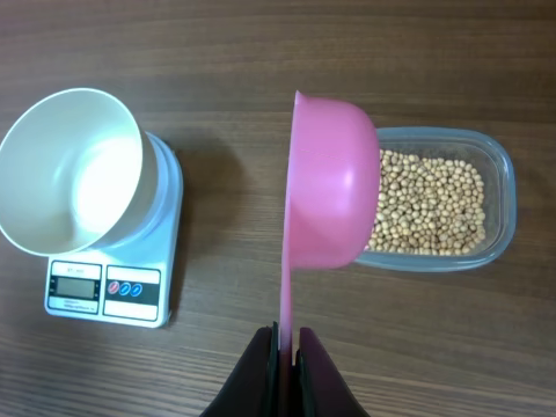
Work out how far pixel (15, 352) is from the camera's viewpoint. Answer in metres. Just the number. 0.446
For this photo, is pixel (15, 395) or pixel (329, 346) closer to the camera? pixel (329, 346)
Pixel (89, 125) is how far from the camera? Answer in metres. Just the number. 0.408
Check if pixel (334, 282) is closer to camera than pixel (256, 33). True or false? true
